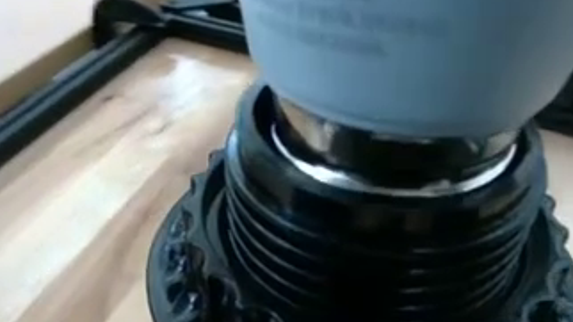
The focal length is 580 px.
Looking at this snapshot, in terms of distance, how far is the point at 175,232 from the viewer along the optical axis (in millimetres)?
76

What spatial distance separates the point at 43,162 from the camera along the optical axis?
436mm

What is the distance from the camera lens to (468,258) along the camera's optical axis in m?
0.060

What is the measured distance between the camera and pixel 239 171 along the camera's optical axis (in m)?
0.065

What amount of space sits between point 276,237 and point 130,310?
11.46 inches

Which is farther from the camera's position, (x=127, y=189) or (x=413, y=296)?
(x=127, y=189)

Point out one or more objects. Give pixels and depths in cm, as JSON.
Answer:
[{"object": "black threaded socket", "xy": [367, 312], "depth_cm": 6.2}]

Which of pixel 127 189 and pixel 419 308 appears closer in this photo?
pixel 419 308

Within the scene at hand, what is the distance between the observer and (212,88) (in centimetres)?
53.3

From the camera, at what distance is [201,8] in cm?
61.2

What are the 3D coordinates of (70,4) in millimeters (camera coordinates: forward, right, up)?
(637, -232, 166)

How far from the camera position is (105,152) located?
45.0cm

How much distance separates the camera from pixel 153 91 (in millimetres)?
522

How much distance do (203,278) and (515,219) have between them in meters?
0.036

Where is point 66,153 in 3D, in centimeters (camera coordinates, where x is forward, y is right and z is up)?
(44.5, -16.9, 0.5)

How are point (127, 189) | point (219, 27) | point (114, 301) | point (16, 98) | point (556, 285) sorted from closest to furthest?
point (556, 285), point (114, 301), point (127, 189), point (16, 98), point (219, 27)

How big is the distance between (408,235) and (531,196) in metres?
0.016

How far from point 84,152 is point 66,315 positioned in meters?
0.161
